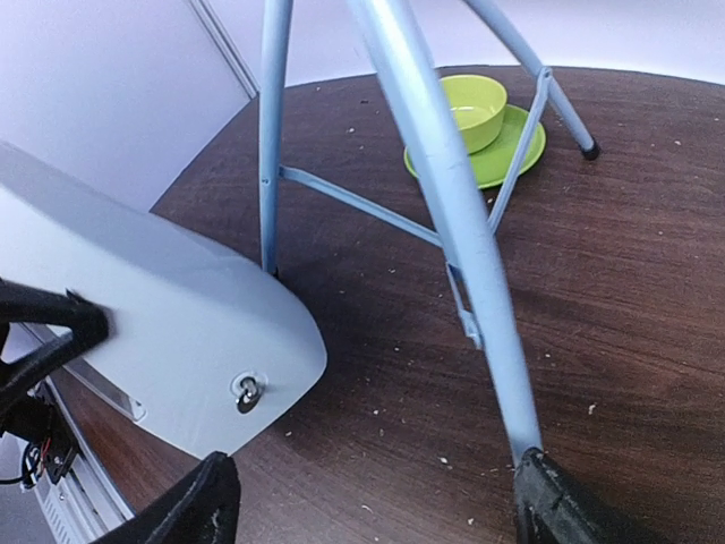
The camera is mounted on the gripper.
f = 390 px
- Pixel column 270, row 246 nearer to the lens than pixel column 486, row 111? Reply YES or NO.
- YES.
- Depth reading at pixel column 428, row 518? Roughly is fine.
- 8 inches.
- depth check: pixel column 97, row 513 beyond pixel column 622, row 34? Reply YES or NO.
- NO.
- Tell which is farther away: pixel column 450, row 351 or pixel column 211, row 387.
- Pixel column 450, row 351.
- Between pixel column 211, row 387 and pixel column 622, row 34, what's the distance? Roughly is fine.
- 24 inches.
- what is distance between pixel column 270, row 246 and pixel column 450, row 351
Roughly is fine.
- 7 inches.
